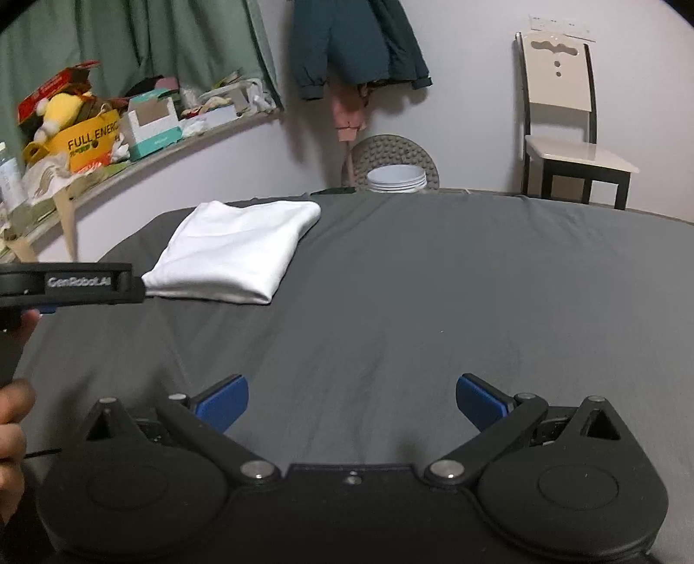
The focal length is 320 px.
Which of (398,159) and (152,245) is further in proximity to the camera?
(398,159)

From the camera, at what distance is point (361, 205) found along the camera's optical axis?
0.48 metres

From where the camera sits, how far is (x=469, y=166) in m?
1.42

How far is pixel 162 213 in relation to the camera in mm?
719

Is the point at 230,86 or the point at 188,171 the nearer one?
the point at 188,171

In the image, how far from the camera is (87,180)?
48.9 centimetres

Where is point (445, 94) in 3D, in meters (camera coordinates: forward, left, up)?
(1.224, -0.426, 0.955)

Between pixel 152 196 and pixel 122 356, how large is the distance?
0.56 meters

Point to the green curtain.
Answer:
[143, 39]

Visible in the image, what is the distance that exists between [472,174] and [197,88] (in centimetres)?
134.6

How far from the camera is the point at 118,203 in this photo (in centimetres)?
58.5

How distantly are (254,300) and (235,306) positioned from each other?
0.02 m

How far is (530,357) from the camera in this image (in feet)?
0.71

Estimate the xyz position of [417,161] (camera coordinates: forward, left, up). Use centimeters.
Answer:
(148.0, -32.2, 69.9)

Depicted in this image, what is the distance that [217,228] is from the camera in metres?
0.43

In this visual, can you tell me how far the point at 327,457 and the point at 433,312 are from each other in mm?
152

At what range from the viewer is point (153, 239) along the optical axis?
549mm

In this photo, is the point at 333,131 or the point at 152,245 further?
the point at 333,131
